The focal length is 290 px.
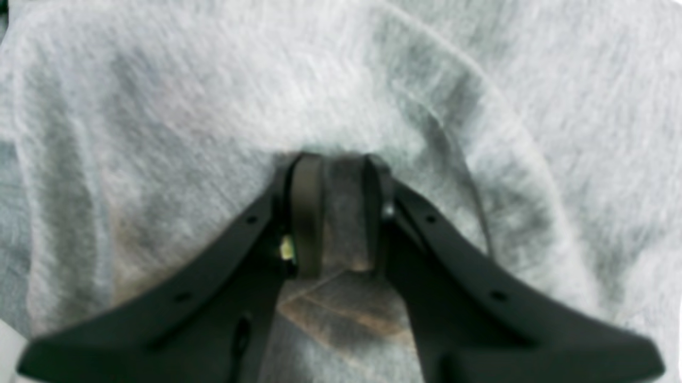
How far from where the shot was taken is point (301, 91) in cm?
11.4

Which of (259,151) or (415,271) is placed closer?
(415,271)

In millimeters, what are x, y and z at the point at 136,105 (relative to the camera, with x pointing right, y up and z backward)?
(-83, 35, -117)

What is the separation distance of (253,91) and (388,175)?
0.210ft

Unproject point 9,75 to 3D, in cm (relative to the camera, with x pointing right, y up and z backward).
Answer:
(-13.1, 4.6, -11.2)

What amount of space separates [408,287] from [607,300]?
96 millimetres

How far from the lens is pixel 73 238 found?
0.394ft

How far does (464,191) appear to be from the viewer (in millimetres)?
115

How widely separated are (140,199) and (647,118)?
202mm

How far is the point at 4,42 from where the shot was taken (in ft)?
0.374

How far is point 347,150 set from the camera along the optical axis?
0.116m

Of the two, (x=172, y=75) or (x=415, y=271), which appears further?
(x=172, y=75)

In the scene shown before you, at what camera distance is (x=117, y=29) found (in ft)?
0.365

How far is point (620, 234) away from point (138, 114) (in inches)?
7.72

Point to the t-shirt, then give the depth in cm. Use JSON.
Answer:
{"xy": [341, 79], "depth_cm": 11.3}

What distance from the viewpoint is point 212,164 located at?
11.6 centimetres

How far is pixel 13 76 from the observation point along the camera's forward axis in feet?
0.364
